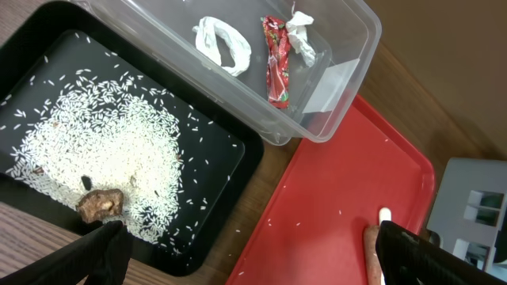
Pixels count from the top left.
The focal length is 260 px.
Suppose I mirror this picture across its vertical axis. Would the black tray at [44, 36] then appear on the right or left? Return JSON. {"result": "right"}
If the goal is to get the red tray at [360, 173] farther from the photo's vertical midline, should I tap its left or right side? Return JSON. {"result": "left"}
